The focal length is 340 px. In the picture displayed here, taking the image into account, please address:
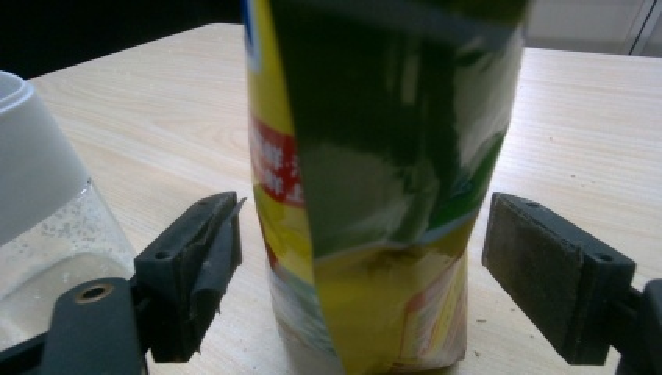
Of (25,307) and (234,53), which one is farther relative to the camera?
(234,53)

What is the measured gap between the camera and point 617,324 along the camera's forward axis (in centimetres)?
6.3

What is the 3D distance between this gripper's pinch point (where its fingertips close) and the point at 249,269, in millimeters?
91

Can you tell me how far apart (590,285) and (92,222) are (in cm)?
16.6

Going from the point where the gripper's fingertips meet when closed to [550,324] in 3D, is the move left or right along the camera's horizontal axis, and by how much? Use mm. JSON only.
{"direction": "right", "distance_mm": 39}

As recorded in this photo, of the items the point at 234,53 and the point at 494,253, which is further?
the point at 234,53

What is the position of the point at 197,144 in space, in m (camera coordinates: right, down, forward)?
(-0.111, -0.036, 0.284)

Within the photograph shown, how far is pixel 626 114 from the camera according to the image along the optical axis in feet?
0.898

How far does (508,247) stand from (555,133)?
0.221m

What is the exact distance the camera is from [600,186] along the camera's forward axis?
0.210 m

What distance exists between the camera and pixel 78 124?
33.4 cm

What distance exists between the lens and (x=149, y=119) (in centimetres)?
32.9

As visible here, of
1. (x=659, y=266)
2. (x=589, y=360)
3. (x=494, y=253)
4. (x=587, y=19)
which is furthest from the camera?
(x=587, y=19)

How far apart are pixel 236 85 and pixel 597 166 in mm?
336

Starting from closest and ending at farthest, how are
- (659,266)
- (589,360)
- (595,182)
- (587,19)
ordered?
(589,360) < (659,266) < (595,182) < (587,19)

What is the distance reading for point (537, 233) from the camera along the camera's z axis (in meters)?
0.077

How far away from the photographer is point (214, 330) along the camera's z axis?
0.499 ft

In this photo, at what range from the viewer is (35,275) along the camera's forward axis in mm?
128

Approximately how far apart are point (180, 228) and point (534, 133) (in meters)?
0.273

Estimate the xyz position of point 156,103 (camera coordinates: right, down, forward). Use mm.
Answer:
(-183, -88, 356)

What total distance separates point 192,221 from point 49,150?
2.67 inches

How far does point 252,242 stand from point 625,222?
8.14 inches

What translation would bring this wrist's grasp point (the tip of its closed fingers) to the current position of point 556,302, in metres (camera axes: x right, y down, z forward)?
(0.039, 0.018, -0.041)

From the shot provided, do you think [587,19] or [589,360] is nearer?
[589,360]

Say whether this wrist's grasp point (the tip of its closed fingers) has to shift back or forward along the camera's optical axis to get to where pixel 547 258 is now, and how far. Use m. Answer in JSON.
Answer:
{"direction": "back", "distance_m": 0.038}

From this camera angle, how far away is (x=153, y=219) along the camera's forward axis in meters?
0.216

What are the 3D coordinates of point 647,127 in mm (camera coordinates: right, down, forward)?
(242, -46, 257)
